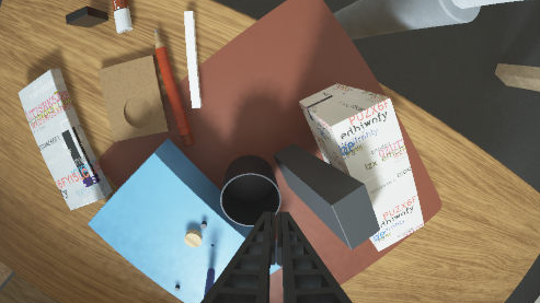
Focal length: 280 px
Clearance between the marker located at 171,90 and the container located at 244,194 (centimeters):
5
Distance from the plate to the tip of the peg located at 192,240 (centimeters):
1
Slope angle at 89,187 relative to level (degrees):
0
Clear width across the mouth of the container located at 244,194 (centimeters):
6
